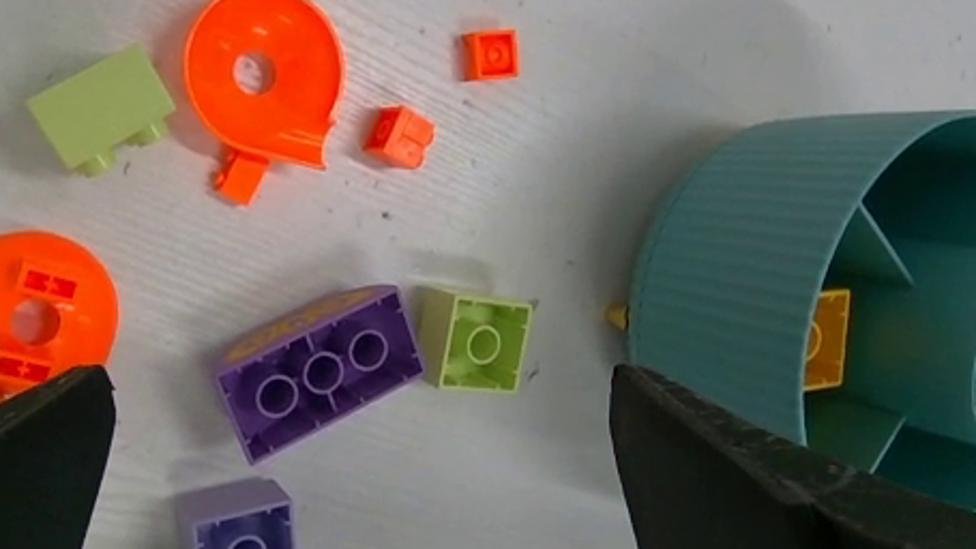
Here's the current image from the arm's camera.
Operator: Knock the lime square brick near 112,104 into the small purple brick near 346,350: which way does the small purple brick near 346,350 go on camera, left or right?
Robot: right
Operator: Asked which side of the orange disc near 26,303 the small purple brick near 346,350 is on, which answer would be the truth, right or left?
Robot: right
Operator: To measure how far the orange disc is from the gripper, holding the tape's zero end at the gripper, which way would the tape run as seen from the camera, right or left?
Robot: left
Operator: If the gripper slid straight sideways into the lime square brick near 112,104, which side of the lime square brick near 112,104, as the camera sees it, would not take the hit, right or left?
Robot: left
